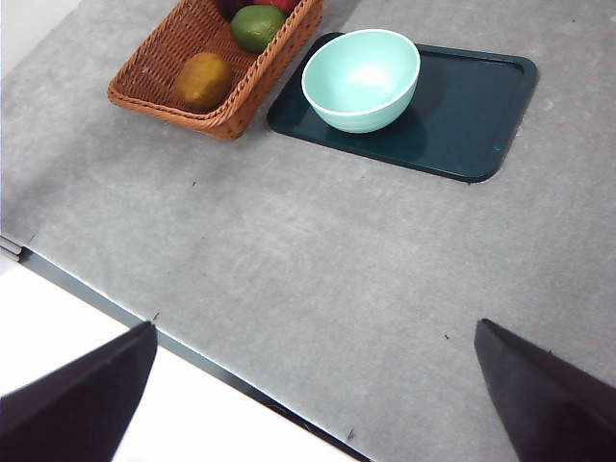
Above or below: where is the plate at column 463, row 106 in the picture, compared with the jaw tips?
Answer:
above
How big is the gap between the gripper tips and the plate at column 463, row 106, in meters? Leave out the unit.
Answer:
0.396
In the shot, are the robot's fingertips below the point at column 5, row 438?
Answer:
no
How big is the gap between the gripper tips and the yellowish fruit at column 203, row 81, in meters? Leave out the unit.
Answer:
0.443
